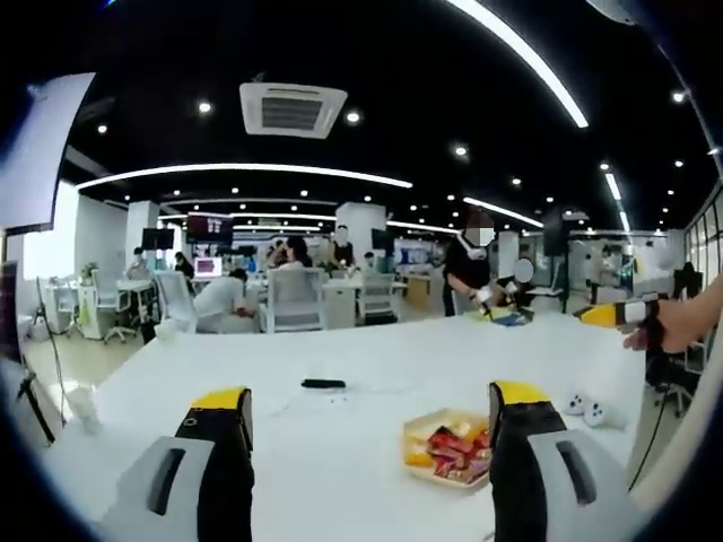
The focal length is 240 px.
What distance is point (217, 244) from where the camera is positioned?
7.932 feet

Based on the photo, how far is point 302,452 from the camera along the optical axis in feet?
1.092

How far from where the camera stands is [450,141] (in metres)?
2.976

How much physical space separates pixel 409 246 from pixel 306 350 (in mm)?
4902

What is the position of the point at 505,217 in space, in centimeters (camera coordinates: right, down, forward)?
(326.7, -139.8, 483.4)

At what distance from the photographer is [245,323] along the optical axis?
1.956 m

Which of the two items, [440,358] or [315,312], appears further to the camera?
[315,312]

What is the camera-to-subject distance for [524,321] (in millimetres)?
1178

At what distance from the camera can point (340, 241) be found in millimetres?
4281

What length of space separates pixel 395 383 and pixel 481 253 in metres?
1.244

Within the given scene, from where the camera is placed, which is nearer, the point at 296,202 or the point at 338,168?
the point at 338,168

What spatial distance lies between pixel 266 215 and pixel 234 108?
3548mm

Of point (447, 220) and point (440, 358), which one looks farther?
point (447, 220)

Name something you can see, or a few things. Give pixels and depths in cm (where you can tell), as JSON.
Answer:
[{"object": "white table", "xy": [282, 418], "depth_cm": 42.9}, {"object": "white game controller", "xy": [592, 409]}, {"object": "black remote", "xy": [323, 384], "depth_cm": 57.4}, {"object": "pale hexagonal container", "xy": [446, 447], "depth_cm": 32.3}]

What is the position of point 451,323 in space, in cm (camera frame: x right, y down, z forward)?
(47.3, 26.0, 126.3)

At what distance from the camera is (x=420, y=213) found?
17.868ft

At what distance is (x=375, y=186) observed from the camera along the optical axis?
525.2 cm

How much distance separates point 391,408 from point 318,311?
1606 millimetres
